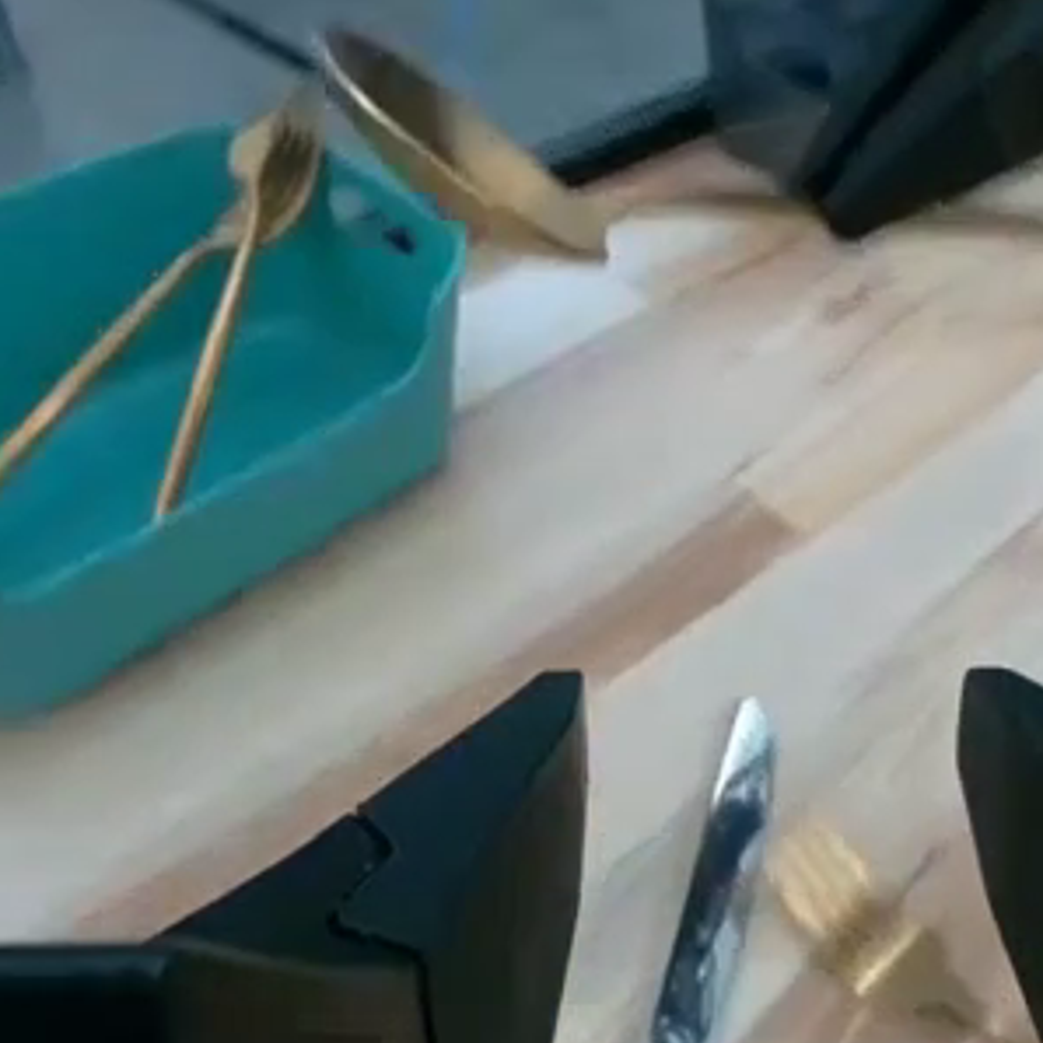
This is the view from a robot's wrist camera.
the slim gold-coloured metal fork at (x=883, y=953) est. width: 2.3 centimeters
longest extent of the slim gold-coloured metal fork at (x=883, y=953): 5.7 centimeters
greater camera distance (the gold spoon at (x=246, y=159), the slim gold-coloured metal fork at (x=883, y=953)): The gold spoon
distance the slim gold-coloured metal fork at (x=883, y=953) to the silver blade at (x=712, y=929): 4.1 centimeters
